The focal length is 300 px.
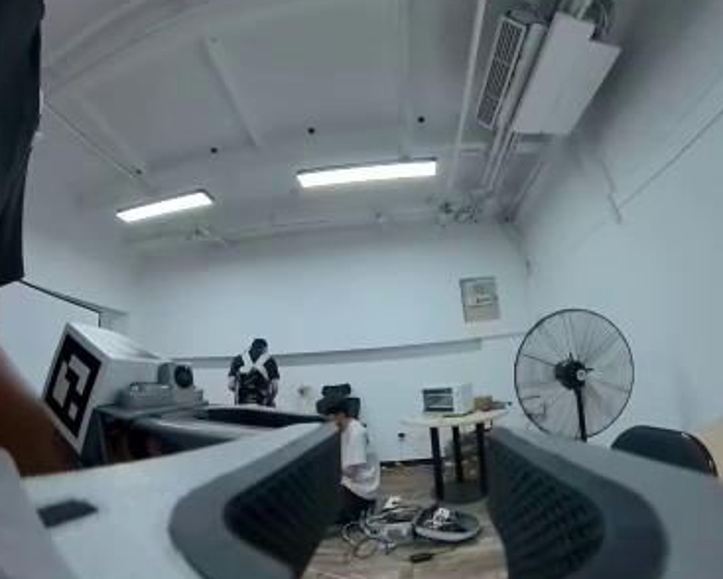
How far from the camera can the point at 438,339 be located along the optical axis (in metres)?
3.639

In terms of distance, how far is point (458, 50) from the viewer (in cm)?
193.8

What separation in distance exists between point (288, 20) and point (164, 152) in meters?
2.090

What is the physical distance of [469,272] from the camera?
12.358 ft

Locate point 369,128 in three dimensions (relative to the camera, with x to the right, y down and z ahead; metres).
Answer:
(0.044, -1.657, 2.846)

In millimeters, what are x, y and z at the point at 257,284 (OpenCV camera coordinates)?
(-1481, -68, 4179)

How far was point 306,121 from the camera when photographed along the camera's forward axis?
274.0 centimetres

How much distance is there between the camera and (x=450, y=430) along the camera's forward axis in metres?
3.349

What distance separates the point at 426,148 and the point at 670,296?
2.489 metres

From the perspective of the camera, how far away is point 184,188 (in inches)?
132.50

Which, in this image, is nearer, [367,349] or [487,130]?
[487,130]

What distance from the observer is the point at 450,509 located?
6.831ft

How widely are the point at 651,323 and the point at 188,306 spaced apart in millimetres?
5400

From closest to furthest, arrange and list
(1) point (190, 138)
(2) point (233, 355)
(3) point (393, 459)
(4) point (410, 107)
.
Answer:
(4) point (410, 107) → (1) point (190, 138) → (3) point (393, 459) → (2) point (233, 355)

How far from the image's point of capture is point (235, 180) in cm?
334.7

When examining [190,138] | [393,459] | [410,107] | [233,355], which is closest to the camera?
[410,107]

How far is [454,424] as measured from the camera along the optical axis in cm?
217.2

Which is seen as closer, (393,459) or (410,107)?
(410,107)

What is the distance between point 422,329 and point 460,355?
59.3cm

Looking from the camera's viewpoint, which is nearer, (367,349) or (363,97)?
(363,97)

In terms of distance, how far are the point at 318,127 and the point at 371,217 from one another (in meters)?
1.298

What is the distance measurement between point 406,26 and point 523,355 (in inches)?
97.93

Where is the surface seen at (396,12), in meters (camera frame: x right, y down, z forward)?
(0.178, -1.974, 1.642)
